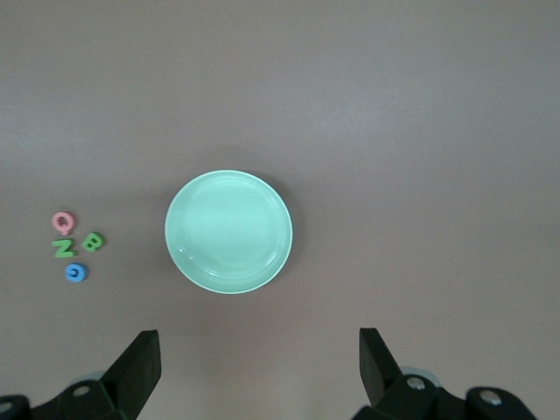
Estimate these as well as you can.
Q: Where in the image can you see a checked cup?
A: not found
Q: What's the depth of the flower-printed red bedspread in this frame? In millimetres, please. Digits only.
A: no flower-printed red bedspread in this image
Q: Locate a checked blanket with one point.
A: not visible
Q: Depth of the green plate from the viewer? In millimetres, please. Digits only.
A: 548
